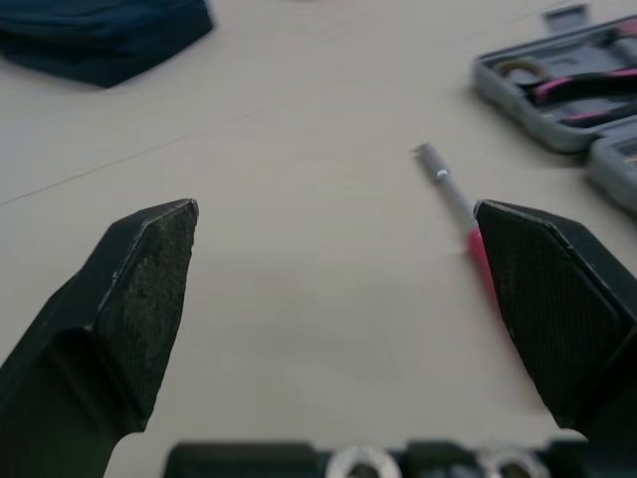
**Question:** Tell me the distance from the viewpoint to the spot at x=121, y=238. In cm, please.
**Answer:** The camera is 6.6 cm from the spot at x=121, y=238.

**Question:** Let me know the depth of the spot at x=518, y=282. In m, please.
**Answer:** Depth: 0.079 m.

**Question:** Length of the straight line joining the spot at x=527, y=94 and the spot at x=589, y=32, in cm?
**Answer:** Around 11.4 cm, point to point.

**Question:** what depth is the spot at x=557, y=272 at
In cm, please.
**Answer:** 6.7 cm.

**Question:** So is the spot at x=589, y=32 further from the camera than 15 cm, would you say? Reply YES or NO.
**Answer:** YES.

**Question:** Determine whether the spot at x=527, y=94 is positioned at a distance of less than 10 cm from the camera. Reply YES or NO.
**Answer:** NO.

